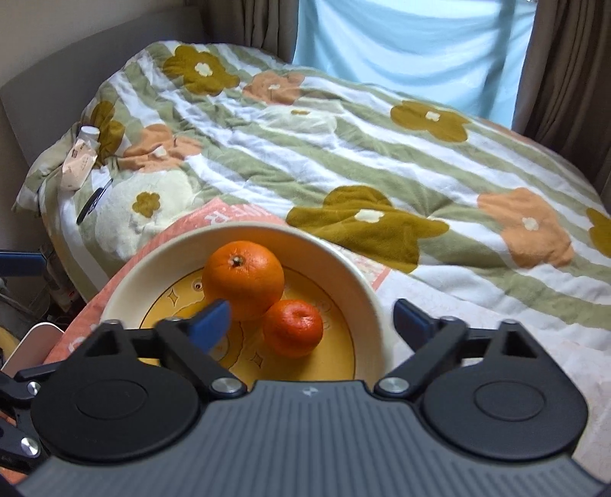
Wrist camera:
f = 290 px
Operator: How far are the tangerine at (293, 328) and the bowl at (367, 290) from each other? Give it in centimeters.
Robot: roughly 5.3 centimeters
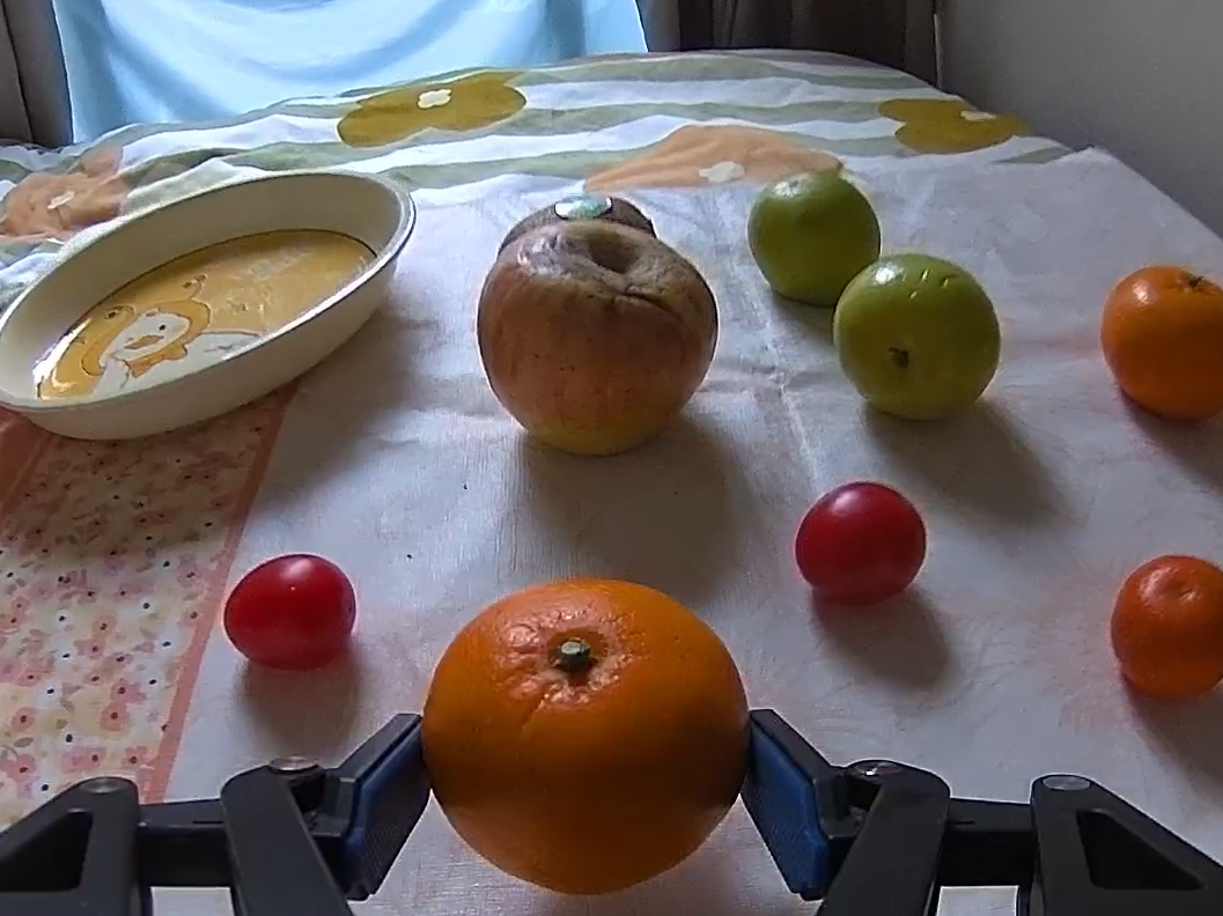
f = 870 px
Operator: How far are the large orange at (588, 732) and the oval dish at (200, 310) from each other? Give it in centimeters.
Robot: roughly 31.3 centimeters
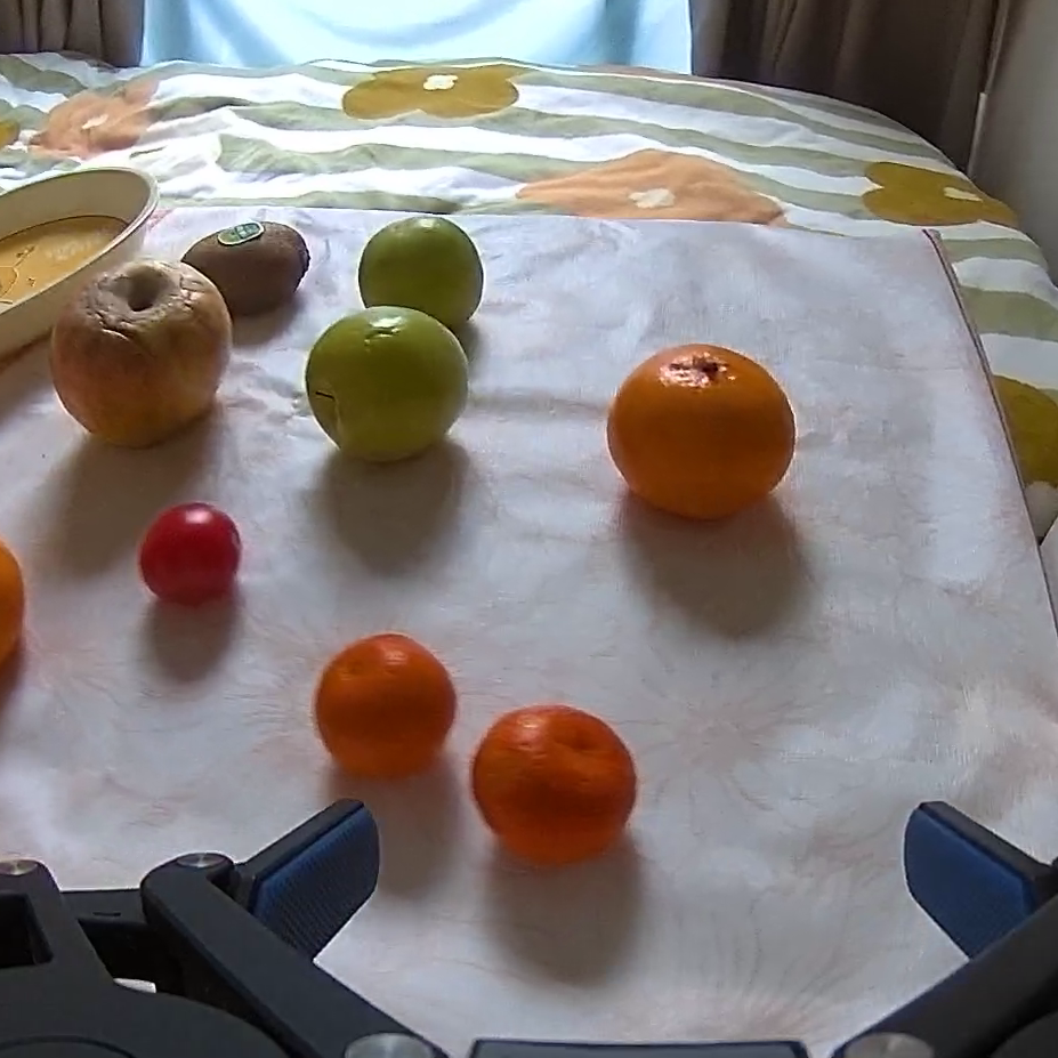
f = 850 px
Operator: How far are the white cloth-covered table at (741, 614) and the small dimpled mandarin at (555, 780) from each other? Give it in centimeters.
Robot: roughly 9.3 centimeters
